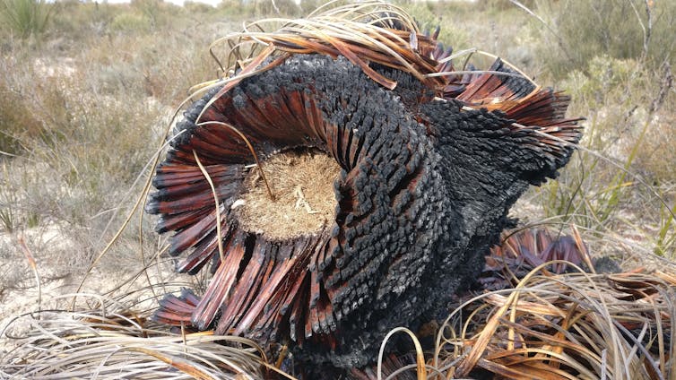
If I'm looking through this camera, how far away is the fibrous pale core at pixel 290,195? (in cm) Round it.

67 centimetres

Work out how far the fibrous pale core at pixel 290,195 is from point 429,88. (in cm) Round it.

18 centimetres

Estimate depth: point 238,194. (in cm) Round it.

68 centimetres

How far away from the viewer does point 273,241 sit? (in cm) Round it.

64 centimetres

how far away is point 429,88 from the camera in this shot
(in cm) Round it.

64 centimetres

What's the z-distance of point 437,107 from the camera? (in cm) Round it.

64 centimetres

